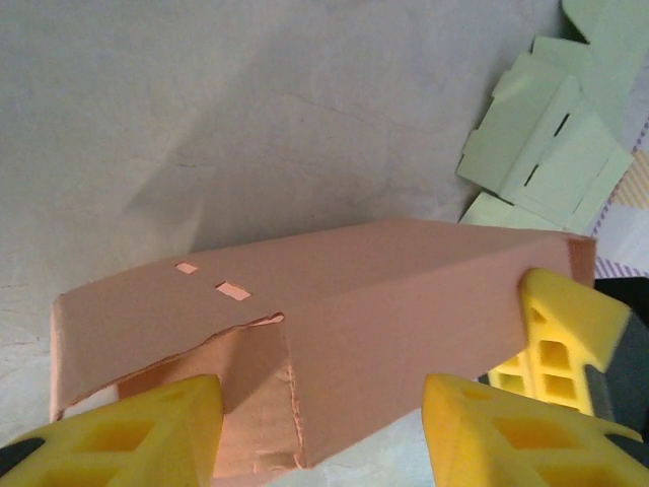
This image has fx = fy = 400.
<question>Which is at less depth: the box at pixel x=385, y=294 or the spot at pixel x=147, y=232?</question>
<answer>Going with the box at pixel x=385, y=294.</answer>
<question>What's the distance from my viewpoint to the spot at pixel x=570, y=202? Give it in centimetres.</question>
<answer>I'd say 41.7 cm.</answer>
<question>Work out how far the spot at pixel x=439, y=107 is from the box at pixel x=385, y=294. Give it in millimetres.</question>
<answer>199 mm or so.</answer>
